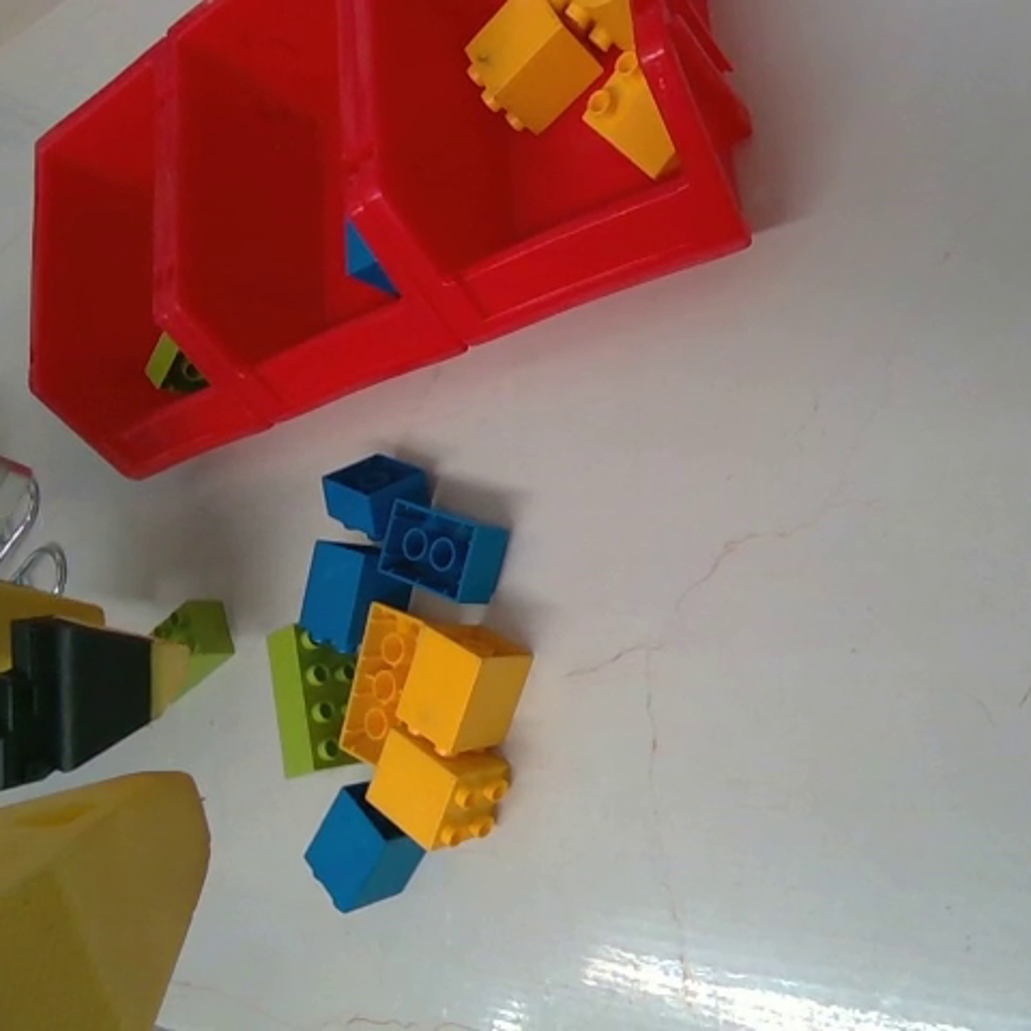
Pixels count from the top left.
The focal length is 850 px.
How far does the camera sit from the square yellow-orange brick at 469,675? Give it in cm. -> Looks like 30.8 centimeters.
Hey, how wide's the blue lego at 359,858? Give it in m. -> The blue lego at 359,858: about 0.044 meters.
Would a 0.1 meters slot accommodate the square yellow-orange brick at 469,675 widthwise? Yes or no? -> Yes
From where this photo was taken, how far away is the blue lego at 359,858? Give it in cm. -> Close to 32.8 centimeters.
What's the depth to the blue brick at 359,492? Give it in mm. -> Its depth is about 347 millimeters.
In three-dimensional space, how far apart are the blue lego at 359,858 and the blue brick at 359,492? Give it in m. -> I get 0.144 meters.
